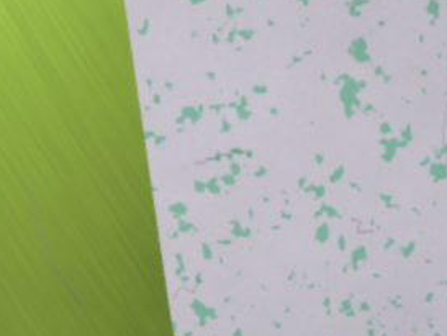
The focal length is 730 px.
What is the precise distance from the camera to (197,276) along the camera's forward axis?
0.491 ft

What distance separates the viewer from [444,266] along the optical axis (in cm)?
14.4

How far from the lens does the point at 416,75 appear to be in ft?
0.458

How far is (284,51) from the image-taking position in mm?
141

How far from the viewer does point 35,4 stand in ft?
0.482
